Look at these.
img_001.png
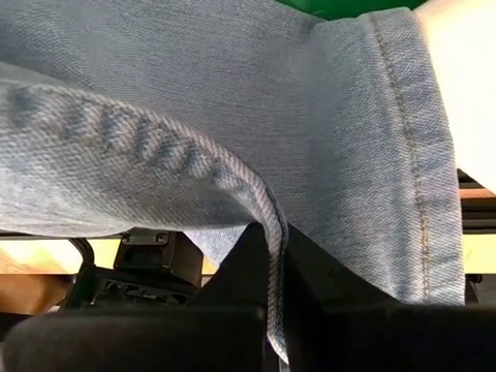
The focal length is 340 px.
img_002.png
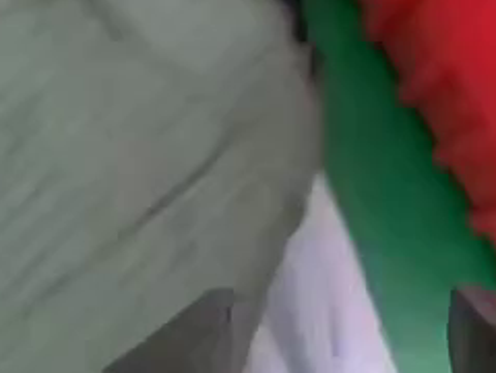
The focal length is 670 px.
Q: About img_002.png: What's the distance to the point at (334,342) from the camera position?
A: The point at (334,342) sits about 209 mm away.
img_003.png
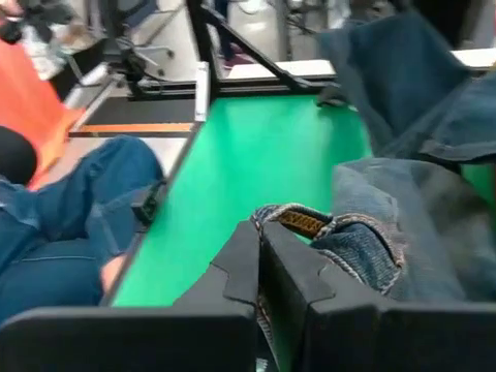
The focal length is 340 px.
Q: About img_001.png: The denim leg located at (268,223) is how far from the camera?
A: That's 96 mm.
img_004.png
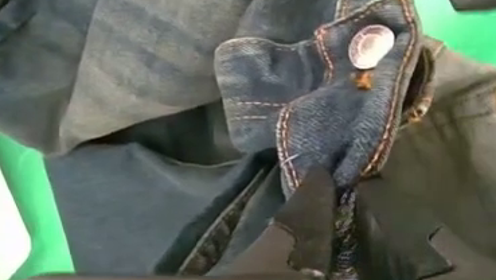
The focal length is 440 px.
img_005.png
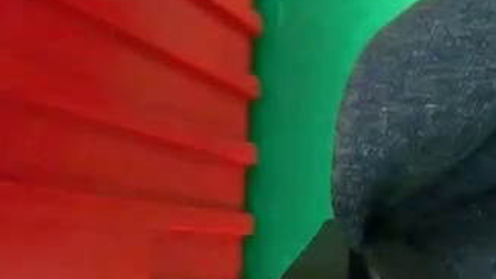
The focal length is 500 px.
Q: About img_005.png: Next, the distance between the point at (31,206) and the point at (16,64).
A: Straight line: 39 mm.
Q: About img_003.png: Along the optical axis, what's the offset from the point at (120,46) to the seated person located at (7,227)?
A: I'd say -188 mm.
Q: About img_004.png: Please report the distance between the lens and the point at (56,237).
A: 351 mm or so.
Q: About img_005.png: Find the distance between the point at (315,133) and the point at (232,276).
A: Best guess: 71 mm.
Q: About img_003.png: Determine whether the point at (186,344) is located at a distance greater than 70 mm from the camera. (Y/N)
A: N
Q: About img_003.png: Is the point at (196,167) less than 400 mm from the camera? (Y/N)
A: N
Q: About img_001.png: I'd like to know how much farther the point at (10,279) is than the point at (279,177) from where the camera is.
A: 742 mm farther.
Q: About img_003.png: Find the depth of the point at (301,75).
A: The camera is 911 mm from the point at (301,75).
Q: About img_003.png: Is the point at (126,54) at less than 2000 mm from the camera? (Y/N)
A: Y
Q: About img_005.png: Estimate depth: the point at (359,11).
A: Looks like 215 mm.
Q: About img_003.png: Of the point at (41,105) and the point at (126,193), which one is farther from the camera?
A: The point at (41,105).
